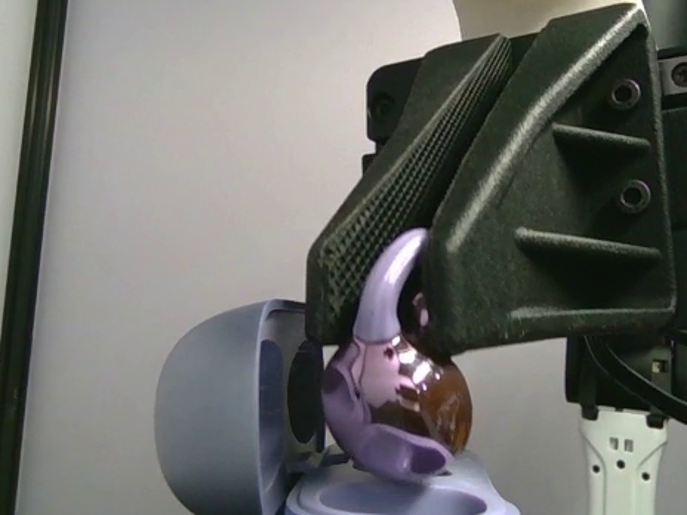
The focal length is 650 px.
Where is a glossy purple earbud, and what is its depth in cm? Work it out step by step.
Pixel: (397, 404)
Opposite edges: (365, 286), (417, 480)
Apparent size = √((417 − 365)² + (480 − 286)²) = 201 px
Actual size ≈ 2.3 cm
Depth = focal length × actual size ÷ apparent size = 650 × 2.3 ÷ 201 = 7.4 cm
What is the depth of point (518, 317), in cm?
8.6
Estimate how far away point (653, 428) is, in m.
0.466
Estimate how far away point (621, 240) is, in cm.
11.4
